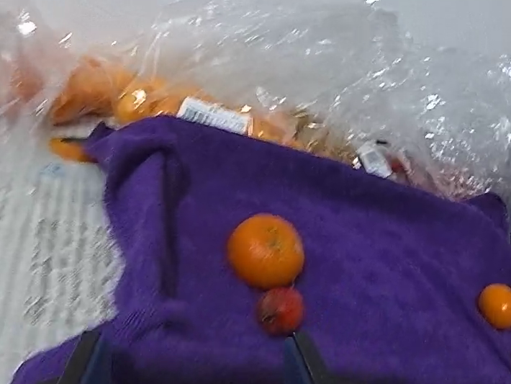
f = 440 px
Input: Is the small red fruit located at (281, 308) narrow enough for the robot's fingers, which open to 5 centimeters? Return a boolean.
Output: true
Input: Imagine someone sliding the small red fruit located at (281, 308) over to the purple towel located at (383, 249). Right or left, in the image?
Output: right
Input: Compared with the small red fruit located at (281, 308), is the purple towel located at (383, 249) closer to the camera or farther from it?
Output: farther
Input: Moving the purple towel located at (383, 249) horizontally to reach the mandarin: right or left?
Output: left
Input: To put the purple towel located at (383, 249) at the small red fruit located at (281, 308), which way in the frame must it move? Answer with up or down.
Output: down
